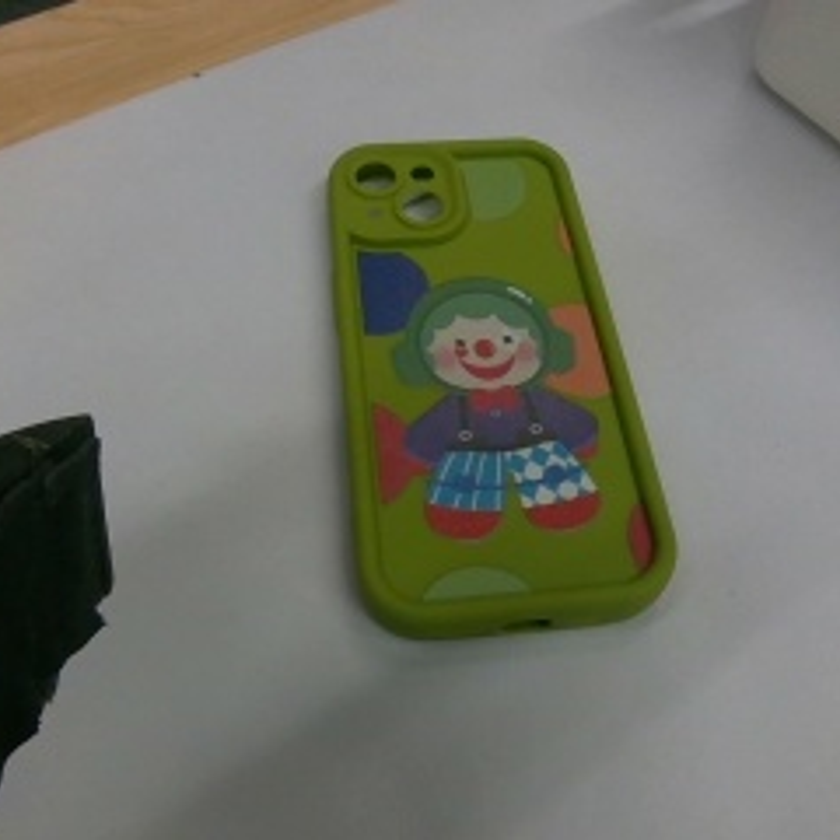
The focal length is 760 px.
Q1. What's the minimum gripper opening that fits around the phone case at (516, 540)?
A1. 7.3 centimetres

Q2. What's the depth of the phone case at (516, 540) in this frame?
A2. 17.8 centimetres

